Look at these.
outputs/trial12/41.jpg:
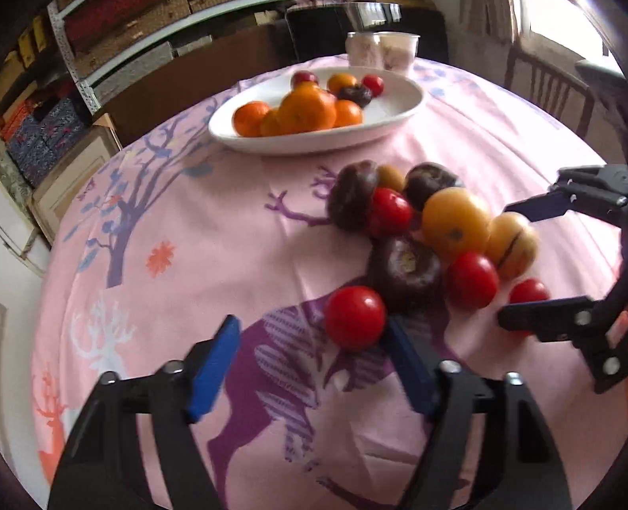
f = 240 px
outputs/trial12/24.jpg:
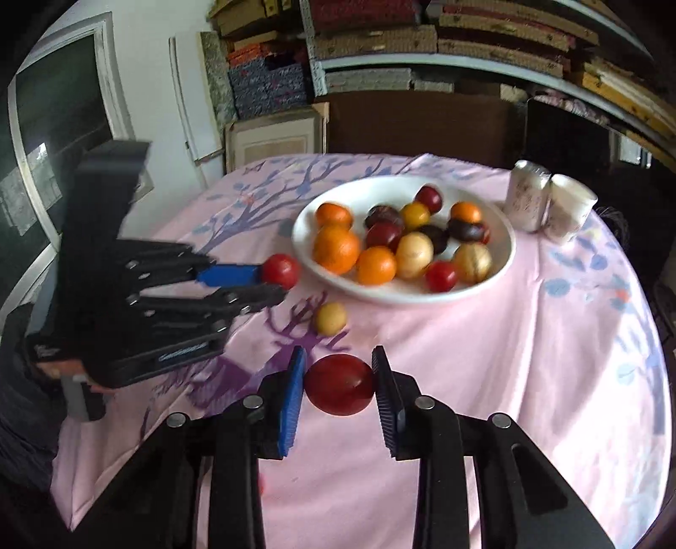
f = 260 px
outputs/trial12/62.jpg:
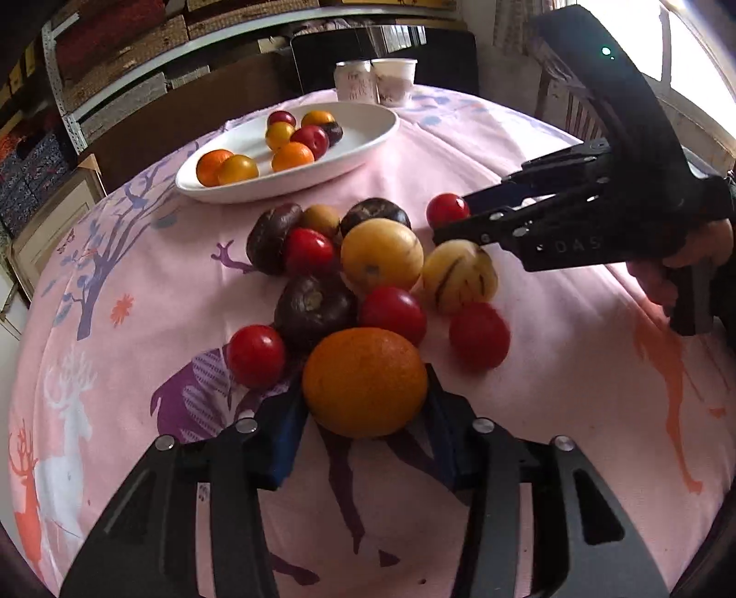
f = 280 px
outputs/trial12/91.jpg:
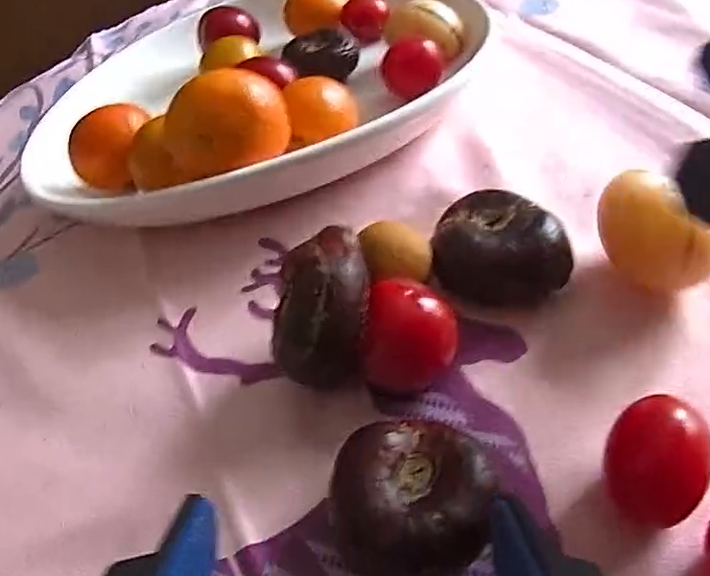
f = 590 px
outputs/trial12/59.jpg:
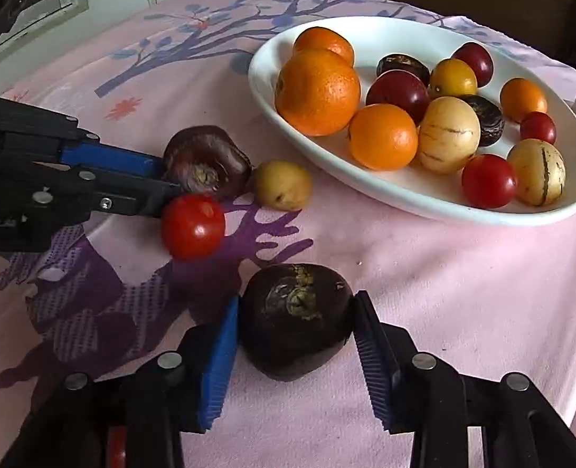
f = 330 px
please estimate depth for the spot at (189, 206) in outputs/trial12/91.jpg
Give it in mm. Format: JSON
{"value_mm": 208}
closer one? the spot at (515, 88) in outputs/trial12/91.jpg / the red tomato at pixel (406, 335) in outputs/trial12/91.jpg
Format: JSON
{"value": "red tomato at pixel (406, 335) in outputs/trial12/91.jpg"}
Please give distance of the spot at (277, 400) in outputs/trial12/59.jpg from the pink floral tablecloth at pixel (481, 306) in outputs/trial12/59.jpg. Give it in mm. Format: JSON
{"value_mm": 98}
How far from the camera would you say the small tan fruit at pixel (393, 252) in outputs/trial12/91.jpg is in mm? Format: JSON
{"value_mm": 171}
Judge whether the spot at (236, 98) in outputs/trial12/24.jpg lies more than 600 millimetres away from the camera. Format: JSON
{"value": true}
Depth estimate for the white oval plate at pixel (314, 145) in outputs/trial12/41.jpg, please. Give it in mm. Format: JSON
{"value_mm": 182}
